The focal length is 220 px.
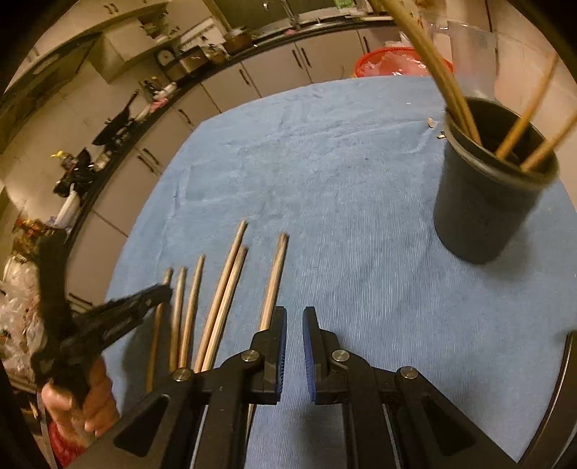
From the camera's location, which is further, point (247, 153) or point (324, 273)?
point (247, 153)

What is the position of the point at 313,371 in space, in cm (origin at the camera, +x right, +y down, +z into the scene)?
(0.8, 4.3, 7.4)

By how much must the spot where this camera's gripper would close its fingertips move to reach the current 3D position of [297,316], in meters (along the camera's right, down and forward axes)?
(0.003, 0.010, 0.032)

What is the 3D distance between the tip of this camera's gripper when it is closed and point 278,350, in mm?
48

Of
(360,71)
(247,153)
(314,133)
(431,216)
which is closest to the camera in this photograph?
(431,216)

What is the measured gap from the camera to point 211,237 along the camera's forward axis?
0.235 meters

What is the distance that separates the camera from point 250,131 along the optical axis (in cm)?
33.1

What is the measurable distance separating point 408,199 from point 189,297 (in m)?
0.228

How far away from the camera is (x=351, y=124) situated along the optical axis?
248 millimetres

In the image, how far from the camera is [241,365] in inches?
2.79

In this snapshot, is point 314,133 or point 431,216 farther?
point 314,133

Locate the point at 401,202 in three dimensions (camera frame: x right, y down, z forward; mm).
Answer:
(95, -45, 173)

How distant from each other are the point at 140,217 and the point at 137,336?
0.776 ft

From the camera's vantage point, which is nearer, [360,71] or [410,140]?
[410,140]

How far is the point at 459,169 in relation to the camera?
0.086 meters

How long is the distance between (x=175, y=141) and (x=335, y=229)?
1278mm

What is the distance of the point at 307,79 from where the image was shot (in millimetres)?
1051

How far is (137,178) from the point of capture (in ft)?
2.783

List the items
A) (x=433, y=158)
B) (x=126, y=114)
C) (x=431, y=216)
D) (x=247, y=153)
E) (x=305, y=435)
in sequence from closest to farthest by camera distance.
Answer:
(x=305, y=435)
(x=431, y=216)
(x=433, y=158)
(x=247, y=153)
(x=126, y=114)

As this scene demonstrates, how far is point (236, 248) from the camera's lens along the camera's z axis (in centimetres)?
21.1

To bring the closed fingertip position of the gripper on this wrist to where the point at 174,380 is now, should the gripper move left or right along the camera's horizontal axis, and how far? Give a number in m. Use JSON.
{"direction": "left", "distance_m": 0.040}

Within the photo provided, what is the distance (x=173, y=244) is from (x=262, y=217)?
5.24 inches

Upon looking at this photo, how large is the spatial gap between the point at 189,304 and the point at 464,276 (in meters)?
0.241

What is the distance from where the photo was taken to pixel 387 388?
0.062m

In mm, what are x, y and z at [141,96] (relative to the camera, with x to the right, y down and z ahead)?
(-1195, -1256, 1105)

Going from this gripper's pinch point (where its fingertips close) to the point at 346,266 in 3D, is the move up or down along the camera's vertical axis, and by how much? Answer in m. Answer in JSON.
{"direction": "up", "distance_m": 0.027}

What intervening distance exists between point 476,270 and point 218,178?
1.042 feet
